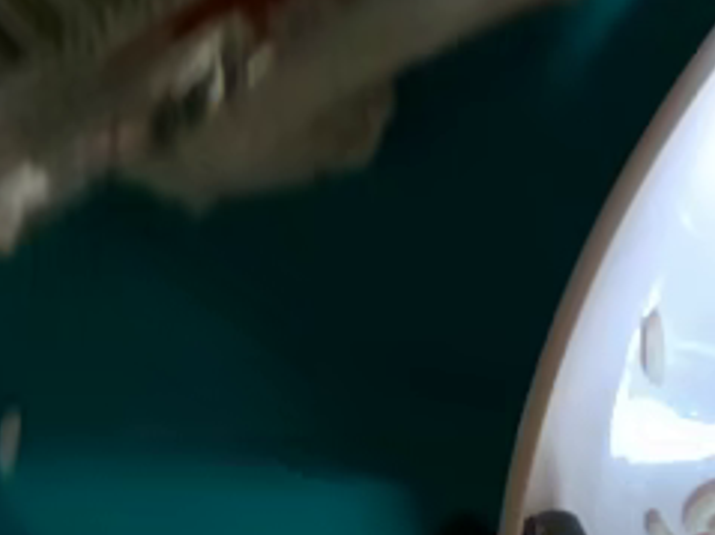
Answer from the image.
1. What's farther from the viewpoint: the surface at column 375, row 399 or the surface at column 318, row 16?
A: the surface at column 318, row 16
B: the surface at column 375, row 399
B
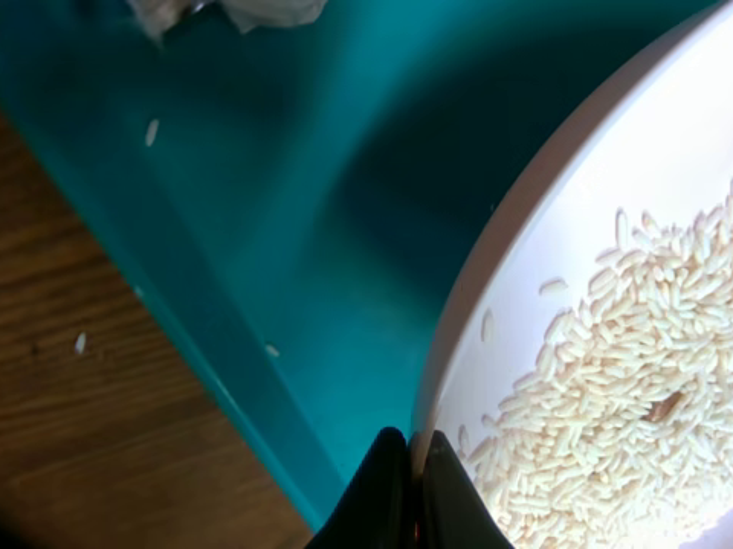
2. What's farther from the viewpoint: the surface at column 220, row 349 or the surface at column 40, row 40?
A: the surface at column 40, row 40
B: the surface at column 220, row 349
B
